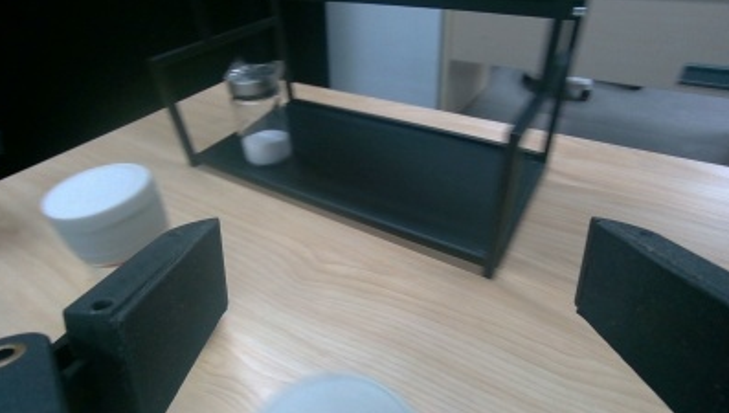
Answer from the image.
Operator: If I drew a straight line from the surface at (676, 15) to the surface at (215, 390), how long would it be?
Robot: About 57.9 inches, straight-line.
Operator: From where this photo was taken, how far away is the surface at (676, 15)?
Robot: The surface at (676, 15) sits about 44.4 inches away.
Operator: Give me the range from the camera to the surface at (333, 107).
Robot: That's 25.2 inches.
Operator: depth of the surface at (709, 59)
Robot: The camera is 45.0 inches from the surface at (709, 59).
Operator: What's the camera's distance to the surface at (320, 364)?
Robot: Estimated at 11.4 inches.
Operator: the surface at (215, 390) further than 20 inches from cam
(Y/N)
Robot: N
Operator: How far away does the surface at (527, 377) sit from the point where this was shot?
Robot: 10.6 inches.
